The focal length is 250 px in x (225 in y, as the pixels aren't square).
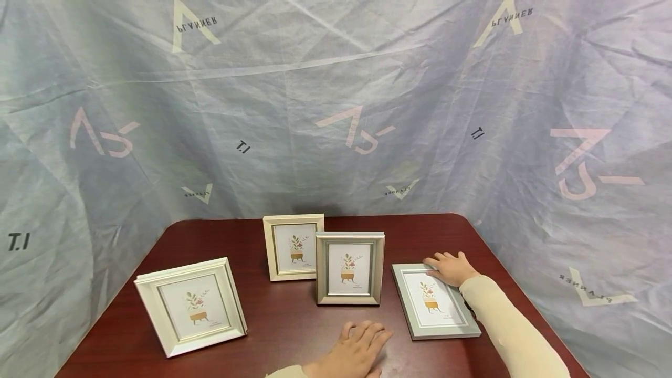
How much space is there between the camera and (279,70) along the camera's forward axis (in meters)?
0.50

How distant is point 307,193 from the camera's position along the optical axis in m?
0.75

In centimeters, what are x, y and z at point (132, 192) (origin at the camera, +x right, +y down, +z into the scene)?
(-54.7, 1.2, 67.2)

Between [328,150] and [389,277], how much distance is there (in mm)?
409

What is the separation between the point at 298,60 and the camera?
49.2 centimetres

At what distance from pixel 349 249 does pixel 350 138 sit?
0.29m

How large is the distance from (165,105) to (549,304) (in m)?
1.02

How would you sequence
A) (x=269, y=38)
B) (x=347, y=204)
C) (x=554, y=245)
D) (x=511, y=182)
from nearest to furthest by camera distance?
(x=269, y=38) < (x=554, y=245) < (x=511, y=182) < (x=347, y=204)

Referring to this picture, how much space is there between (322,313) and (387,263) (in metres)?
0.23

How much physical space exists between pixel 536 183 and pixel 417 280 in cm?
37.5

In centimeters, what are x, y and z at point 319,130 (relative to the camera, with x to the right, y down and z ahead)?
(-3.7, -15.5, 59.8)

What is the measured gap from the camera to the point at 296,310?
58.5 centimetres

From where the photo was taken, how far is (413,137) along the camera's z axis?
665 millimetres

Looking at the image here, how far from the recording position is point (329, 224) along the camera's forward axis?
85.6cm

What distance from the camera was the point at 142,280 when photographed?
1.421 feet

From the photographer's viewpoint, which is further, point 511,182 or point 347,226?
point 347,226

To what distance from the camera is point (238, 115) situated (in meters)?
0.58

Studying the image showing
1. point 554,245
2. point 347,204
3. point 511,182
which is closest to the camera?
point 554,245

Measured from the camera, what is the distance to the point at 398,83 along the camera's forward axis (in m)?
0.53

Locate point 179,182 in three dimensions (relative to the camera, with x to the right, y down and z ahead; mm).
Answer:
(-472, -22, 753)

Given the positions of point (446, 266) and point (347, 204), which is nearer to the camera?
point (446, 266)

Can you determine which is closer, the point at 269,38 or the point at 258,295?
the point at 269,38

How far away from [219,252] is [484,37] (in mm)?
893
